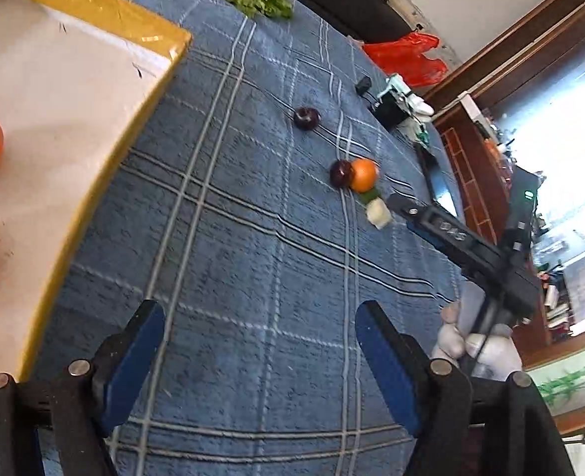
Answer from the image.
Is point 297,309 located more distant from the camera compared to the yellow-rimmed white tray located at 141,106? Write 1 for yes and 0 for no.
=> 1
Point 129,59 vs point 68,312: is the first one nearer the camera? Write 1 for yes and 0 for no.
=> 0
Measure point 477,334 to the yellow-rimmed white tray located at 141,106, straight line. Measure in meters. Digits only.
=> 0.276
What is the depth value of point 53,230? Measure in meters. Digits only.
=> 0.123
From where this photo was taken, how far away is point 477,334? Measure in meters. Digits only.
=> 0.199
